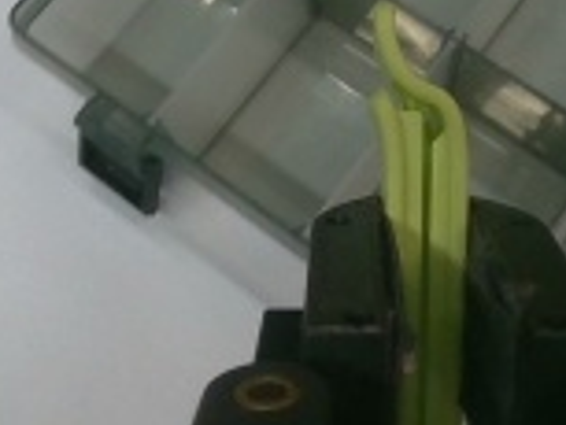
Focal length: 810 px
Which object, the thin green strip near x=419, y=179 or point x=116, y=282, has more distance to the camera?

Probably point x=116, y=282.

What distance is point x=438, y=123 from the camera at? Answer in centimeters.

It's about 8 cm away.

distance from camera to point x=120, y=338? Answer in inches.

About 9 in.

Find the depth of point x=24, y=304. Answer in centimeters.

24 cm or so.

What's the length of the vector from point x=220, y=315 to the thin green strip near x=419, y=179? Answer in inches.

Estimated: 6 in.

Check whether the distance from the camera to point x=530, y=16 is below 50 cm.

Yes.

